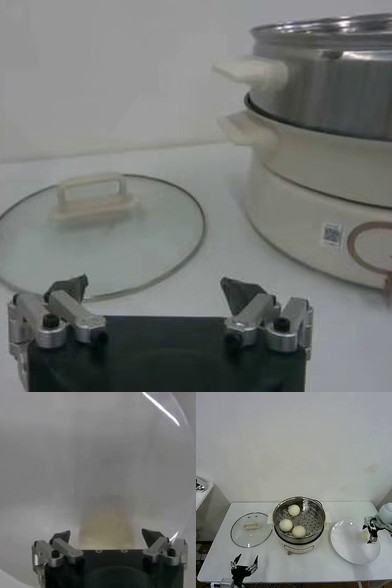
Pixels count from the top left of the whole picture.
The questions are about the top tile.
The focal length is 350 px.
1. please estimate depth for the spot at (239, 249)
about 40.4 cm
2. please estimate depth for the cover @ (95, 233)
about 42.3 cm
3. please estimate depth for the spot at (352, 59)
about 26.8 cm
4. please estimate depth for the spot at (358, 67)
about 26.8 cm
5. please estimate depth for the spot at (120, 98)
about 62.6 cm
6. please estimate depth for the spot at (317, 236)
about 34.7 cm
